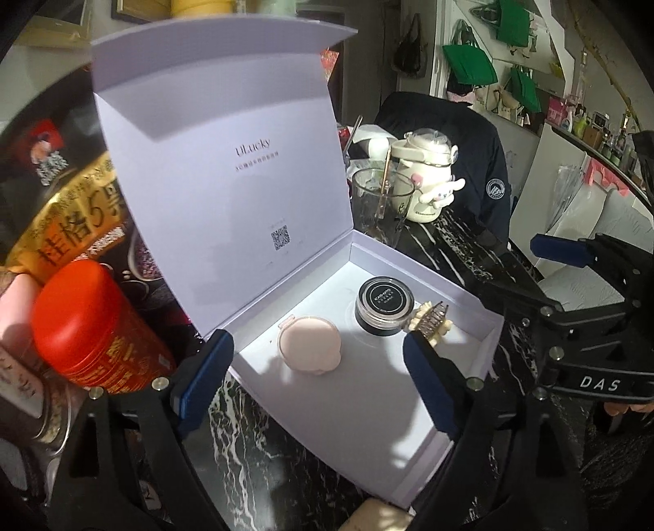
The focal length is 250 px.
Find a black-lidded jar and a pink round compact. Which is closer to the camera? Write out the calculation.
Black-lidded jar: at (384, 303), depth ≈ 25.8 cm
Pink round compact: at (309, 347), depth ≈ 21.4 cm
Depths: 21.4 < 25.8
Closer: pink round compact
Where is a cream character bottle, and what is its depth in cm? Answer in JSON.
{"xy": [426, 176], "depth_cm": 35.3}
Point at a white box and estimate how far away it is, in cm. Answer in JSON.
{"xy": [416, 458], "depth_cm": 16.3}
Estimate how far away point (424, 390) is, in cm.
8.3
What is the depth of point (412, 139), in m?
0.349
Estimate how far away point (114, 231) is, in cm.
14.9
